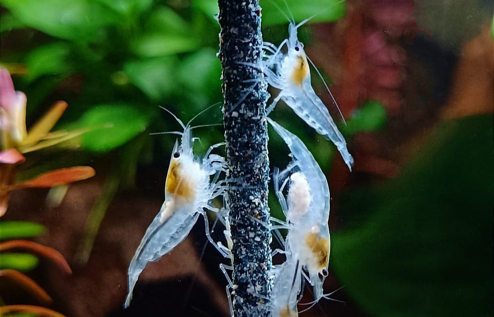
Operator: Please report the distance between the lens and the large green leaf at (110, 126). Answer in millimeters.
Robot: ~105 mm
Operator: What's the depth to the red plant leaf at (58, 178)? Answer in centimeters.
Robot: ~10.7 cm
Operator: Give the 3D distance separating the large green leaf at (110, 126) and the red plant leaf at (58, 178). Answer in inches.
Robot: ~0.6 in
